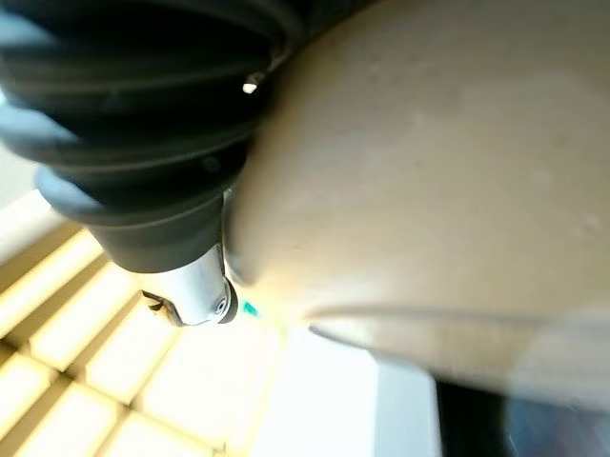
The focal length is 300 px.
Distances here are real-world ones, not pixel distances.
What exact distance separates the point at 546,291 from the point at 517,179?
33 millimetres

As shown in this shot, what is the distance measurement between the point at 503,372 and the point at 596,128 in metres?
0.072

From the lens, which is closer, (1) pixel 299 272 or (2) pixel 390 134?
(2) pixel 390 134

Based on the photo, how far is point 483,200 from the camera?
75mm

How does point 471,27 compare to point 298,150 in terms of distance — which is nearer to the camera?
point 471,27

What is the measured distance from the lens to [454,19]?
63 millimetres

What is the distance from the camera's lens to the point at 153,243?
3.76 inches

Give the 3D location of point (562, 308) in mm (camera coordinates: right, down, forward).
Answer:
(73, 18, 80)

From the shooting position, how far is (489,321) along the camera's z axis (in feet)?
0.289

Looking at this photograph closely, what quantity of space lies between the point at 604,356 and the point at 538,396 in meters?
0.023

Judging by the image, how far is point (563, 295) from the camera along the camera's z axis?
0.079m

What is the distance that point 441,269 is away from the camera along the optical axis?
3.40 inches

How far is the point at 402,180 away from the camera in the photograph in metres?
0.081

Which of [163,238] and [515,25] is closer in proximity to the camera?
[515,25]

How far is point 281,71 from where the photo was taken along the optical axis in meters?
0.072

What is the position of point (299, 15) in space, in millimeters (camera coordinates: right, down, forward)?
(2, -42, 56)

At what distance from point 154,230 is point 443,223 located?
0.083 metres

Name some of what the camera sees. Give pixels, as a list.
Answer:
- plate (448, 171)
